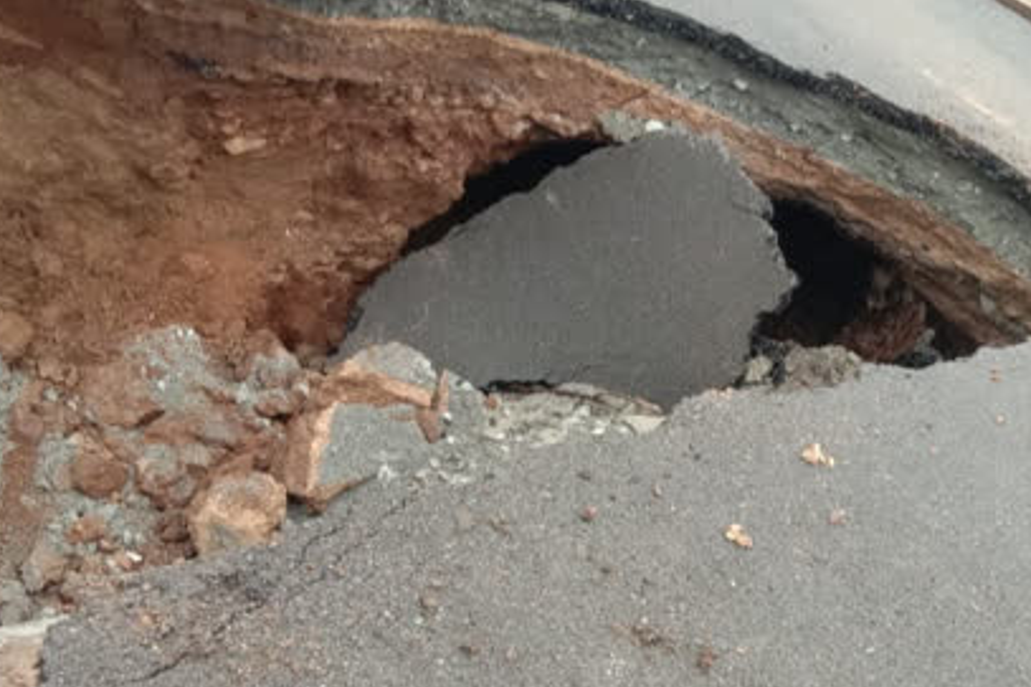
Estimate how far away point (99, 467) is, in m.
4.613
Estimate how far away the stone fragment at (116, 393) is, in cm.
488.3
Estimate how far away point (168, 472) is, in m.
4.516
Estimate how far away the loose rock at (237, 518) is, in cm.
344.7
